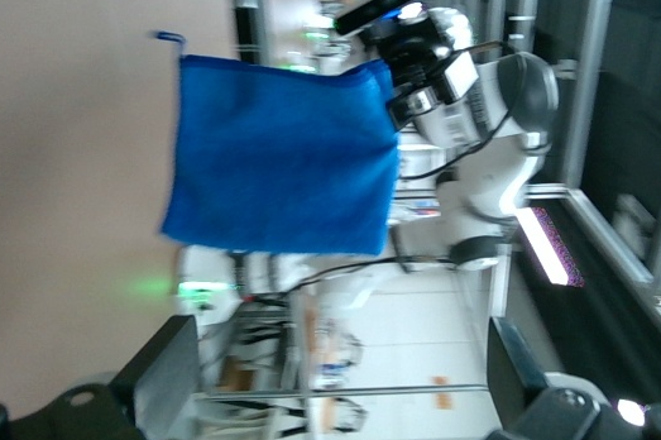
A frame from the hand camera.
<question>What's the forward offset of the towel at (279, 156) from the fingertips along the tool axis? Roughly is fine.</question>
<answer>0.21 meters.</answer>
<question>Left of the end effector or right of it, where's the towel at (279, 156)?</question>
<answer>Left.</answer>
